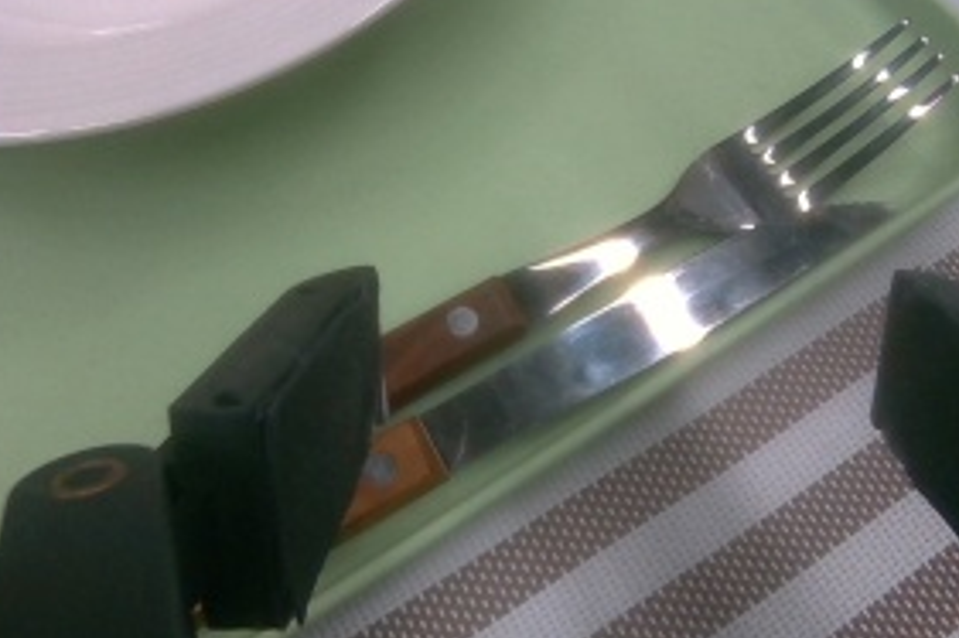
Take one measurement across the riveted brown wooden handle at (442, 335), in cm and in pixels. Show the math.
Actual size: about 1.3 cm
Endpoints: (429, 313), (462, 368)
Apparent size = sqrt((462 - 429)^2 + (368 - 313)^2) = 64 px
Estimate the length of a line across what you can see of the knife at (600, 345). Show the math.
Actual size: about 1.4 cm
Endpoints: (585, 317), (620, 380)
Apparent size = sqrt((620 - 585)^2 + (380 - 317)^2) = 72 px
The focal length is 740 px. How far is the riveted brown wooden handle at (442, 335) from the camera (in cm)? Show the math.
Distance = focal length * actual size / apparent size = 740 * 1.3 / 64 = 15.0 cm
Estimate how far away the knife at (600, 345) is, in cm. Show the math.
Distance = focal length * actual size / apparent size = 740 * 1.4 / 72 = 14.4 cm
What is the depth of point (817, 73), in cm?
18.2
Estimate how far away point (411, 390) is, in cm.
14.2
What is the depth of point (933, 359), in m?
0.09
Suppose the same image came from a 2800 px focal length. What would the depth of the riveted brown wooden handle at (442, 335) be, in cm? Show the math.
Distance = focal length * actual size / apparent size = 2800 * 1.3 / 64 = 56.9 cm
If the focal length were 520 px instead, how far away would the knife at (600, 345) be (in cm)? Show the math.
Distance = focal length * actual size / apparent size = 520 * 1.4 / 72 = 10.1 cm
